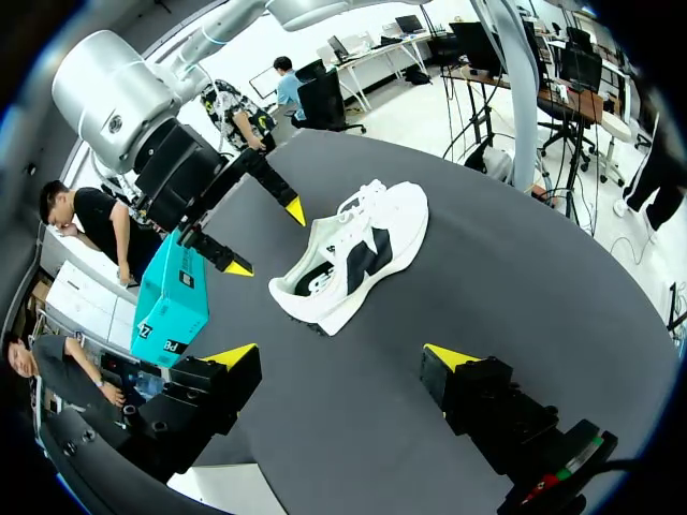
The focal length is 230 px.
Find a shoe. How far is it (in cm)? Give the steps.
Location: (373, 238)
Edges: (324, 219), (381, 279)
Span in the image = √((381 - 324)² + (279 - 219)²) = 83 px
Physical span ≈ 12.1 cm
Distance = focal length × physical span / span in the image = 230 × 12.1 / 83 = 33.5 cm
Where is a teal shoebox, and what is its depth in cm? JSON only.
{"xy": [173, 311], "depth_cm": 45.1}
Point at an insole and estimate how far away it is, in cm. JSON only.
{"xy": [316, 279], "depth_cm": 34.6}
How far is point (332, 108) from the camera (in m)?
1.87
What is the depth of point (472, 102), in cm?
81.5
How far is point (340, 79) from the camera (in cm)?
264.7
